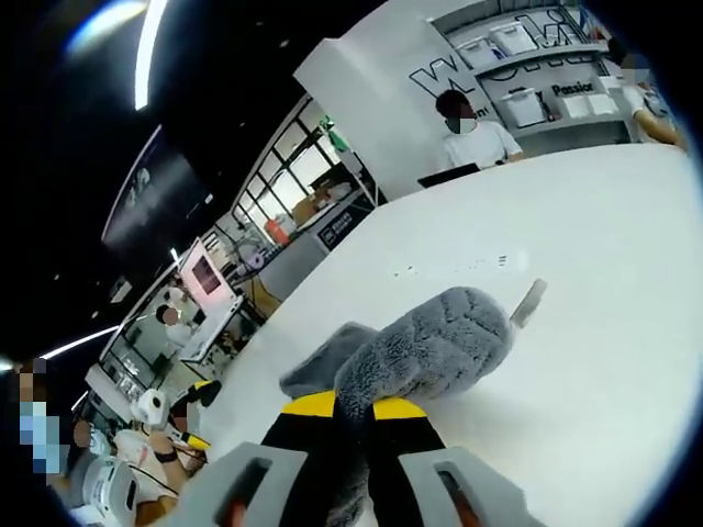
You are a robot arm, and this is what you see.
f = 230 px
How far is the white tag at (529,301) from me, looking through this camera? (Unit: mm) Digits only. 232
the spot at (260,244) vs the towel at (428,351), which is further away spot at (260,244)
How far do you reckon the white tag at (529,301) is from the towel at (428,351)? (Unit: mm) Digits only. 241
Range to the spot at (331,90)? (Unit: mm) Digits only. 1982
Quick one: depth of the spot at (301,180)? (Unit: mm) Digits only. 4078
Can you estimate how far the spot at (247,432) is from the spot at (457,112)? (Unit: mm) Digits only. 1662
